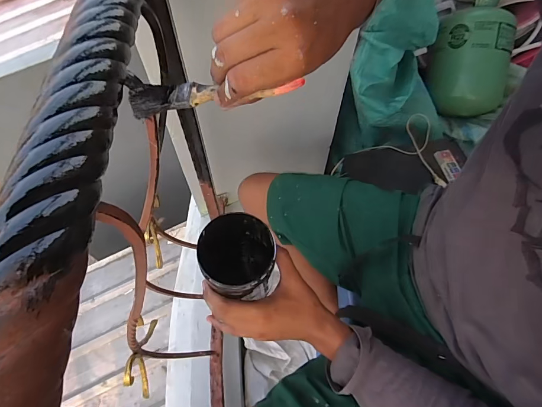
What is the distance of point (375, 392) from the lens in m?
0.373

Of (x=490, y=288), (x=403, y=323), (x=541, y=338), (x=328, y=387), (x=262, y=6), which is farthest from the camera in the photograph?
(x=403, y=323)

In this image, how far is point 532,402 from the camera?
0.996 feet

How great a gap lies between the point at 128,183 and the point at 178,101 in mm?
897

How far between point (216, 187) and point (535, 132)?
87.3 cm

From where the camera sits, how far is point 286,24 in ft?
0.706

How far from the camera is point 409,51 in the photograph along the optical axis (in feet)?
3.099

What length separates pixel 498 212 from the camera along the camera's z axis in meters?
0.341

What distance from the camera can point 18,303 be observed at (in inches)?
5.39

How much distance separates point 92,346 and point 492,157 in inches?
86.31

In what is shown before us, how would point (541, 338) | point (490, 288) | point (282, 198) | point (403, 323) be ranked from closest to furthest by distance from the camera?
point (541, 338) < point (490, 288) < point (403, 323) < point (282, 198)

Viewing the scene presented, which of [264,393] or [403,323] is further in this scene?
[264,393]

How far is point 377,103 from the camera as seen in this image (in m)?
0.869

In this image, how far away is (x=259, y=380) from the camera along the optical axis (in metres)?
0.902

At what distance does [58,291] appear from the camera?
0.151m

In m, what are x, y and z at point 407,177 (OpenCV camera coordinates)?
(0.384, -0.072, 0.934)

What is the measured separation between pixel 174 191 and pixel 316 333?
1530 mm

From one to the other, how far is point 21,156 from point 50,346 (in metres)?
0.100

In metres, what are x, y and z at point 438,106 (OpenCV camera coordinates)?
(0.548, -0.316, 1.084)

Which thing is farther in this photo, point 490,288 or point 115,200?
point 115,200

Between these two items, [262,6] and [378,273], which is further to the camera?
[378,273]

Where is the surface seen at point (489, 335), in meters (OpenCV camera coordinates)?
(0.229, 0.139, 0.349)

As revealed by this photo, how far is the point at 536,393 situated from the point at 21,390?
388 mm
